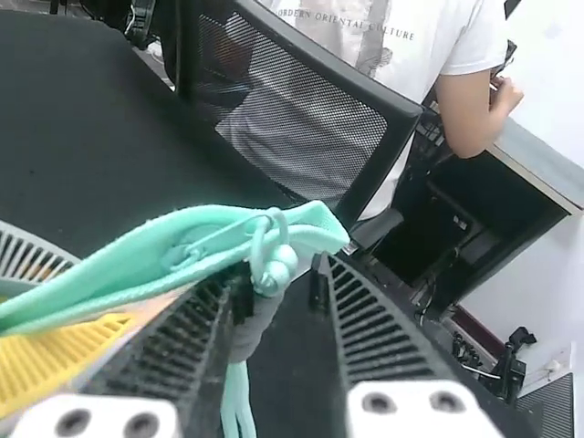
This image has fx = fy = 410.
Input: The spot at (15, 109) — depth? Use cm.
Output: approx. 43.8 cm
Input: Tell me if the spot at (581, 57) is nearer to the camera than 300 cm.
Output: yes
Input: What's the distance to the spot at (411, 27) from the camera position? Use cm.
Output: approx. 59.5 cm
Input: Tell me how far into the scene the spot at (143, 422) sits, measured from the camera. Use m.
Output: approx. 0.076 m
